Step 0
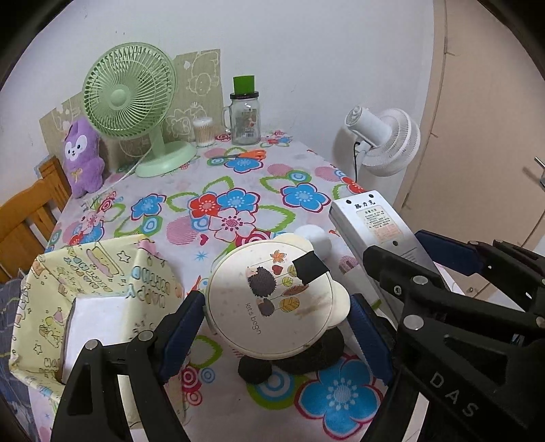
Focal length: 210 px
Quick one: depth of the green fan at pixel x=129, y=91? 23.6 cm
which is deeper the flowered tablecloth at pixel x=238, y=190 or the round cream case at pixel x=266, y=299 The flowered tablecloth
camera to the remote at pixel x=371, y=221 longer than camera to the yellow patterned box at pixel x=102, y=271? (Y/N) N
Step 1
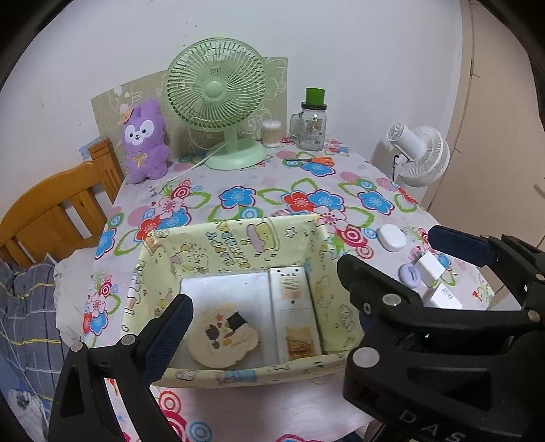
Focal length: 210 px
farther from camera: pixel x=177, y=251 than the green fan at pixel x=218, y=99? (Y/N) N
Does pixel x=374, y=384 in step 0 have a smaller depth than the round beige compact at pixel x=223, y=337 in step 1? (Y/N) Y
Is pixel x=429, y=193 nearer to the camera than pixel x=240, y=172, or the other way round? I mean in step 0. Pixel x=240, y=172
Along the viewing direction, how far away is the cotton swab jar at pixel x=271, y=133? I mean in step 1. 55.8 cm
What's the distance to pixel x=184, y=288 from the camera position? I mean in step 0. 22.7 cm
